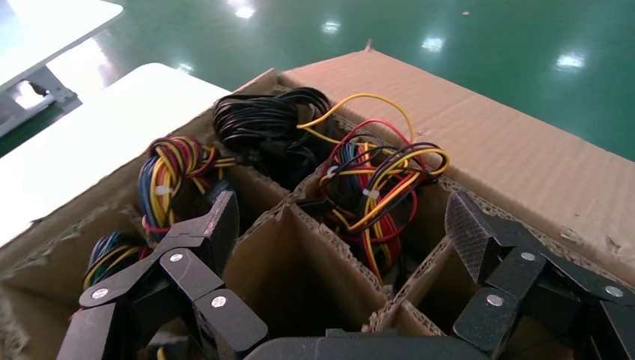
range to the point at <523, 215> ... 19.8 cm
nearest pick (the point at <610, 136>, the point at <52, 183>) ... the point at <52, 183>
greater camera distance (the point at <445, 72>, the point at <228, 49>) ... the point at <228, 49>
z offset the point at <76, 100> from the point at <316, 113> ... 81.4 cm
